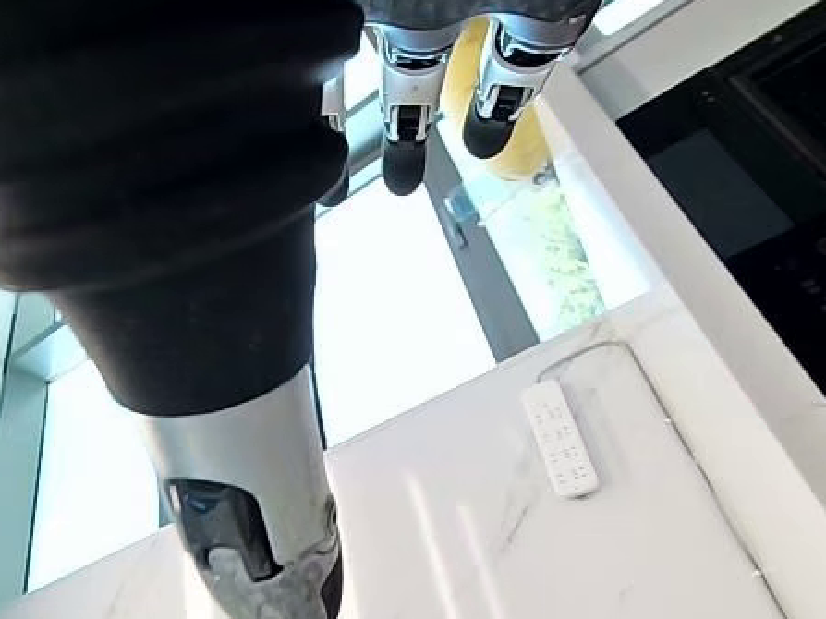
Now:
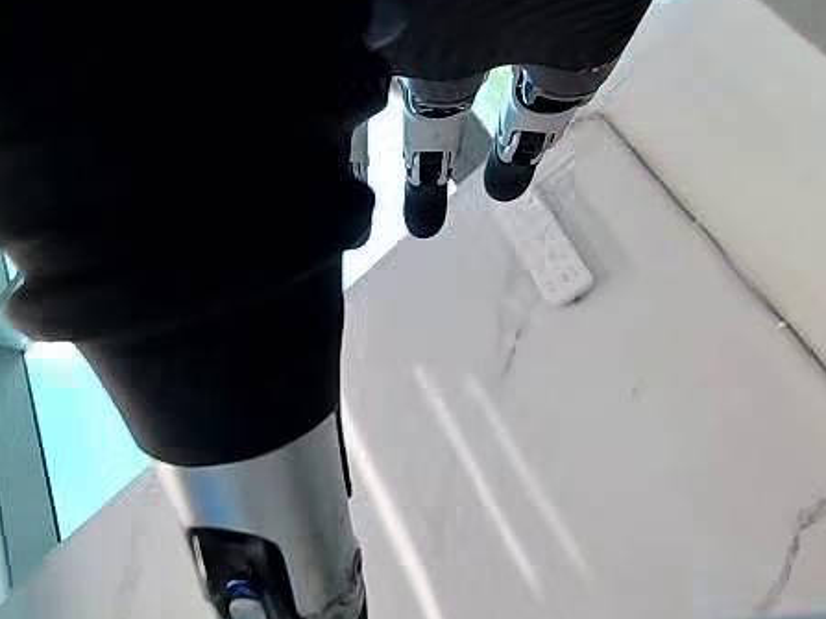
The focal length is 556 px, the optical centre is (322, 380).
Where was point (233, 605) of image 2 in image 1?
on the gripper
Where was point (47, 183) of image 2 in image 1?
on the gripper
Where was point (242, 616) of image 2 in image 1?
on the gripper
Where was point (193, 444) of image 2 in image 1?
on the gripper
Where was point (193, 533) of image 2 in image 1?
on the gripper
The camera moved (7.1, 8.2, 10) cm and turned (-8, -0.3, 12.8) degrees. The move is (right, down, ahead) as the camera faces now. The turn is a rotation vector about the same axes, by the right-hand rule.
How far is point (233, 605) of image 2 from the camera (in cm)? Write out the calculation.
In image 1: it moves with the camera, so can't triangulate
Estimated depth ≈ 7.1 cm
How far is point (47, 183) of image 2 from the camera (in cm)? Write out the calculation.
In image 1: it moves with the camera, so can't triangulate
Estimated depth ≈ 4.2 cm
